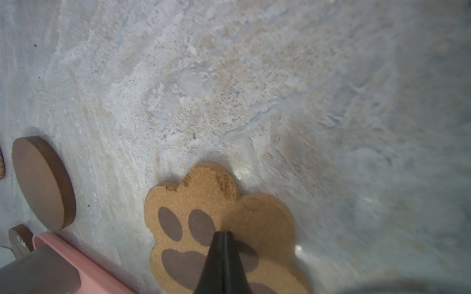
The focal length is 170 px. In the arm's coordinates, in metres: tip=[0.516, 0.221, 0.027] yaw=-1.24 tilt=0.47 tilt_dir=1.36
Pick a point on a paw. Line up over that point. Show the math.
Paw: at (190, 209)
Going straight down, the gripper lands at: (227, 229)
Offset right in the image ≈ -0.023 m
Offset up in the image ≈ 0.010 m
Image right, in the arm's axes = (cos(yaw), sin(yaw)) = (cos(-1.24), sin(-1.24)) = (0.325, -0.946)
Image up, in the arm's axes = (-sin(yaw), cos(yaw)) = (0.946, 0.325)
Move = offset right · image right + offset up · image up = -0.023 · (0.325, -0.946) + 0.010 · (0.946, 0.325) = (0.002, 0.025) m
Target = tip + move = (0.516, 0.221) + (0.002, 0.025) = (0.518, 0.246) m
Distance to move = √(0.002² + 0.025²) = 0.025 m
Lined up before moving (within 0.02 m)? 0.025 ≥ 0.02, so no
